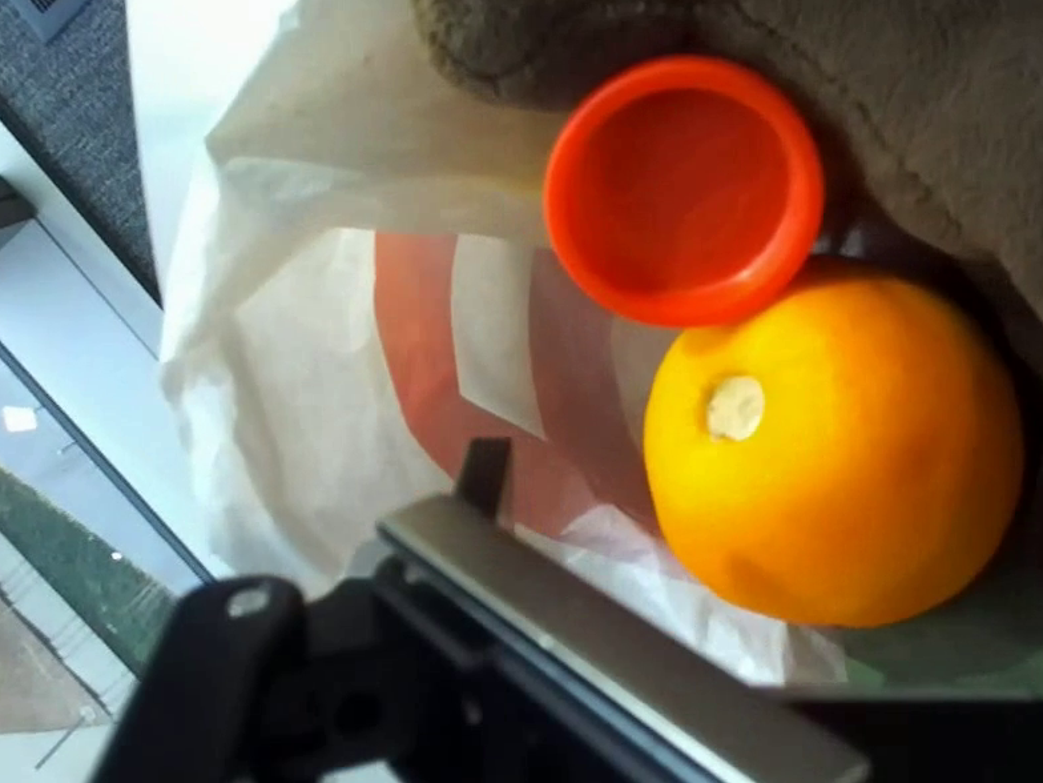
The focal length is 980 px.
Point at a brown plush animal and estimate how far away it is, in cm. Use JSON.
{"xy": [1030, 65], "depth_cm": 15.2}
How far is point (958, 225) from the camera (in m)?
0.17
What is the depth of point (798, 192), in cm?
17.2
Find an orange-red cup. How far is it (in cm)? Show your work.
Pixel: (687, 188)
Edges: (544, 191), (822, 191)
Apparent span = 822 - 544 = 278 px
Physical span ≈ 4.9 cm
Depth = focal length · physical span / apparent span = 980 · 4.9 / 278 = 17.3 cm
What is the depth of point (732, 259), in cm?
18.1
